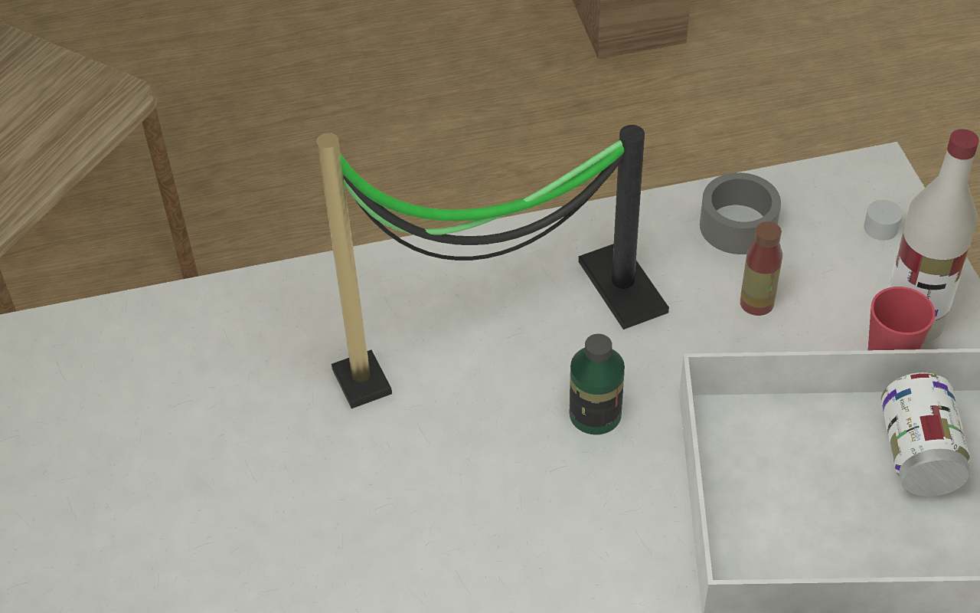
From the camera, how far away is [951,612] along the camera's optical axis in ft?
5.312

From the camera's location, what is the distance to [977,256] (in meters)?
2.825

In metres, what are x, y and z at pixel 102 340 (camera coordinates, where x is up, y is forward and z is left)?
(-0.042, 1.901, 0.474)

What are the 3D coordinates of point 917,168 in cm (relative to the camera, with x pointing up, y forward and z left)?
(26.3, 297.4, -82.0)

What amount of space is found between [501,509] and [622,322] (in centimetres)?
29.7

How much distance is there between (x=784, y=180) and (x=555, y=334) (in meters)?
0.402

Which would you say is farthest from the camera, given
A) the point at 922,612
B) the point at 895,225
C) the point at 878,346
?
the point at 895,225

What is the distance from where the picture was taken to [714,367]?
5.841ft

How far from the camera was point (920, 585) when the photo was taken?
1577 millimetres

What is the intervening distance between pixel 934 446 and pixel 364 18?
6.411ft

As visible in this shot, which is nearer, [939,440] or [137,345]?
[939,440]

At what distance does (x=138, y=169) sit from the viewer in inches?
119.13

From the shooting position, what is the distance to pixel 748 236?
1.941m

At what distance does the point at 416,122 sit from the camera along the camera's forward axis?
3.094 m

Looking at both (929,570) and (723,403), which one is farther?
(723,403)

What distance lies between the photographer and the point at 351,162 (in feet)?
9.925

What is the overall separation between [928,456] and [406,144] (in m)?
1.599
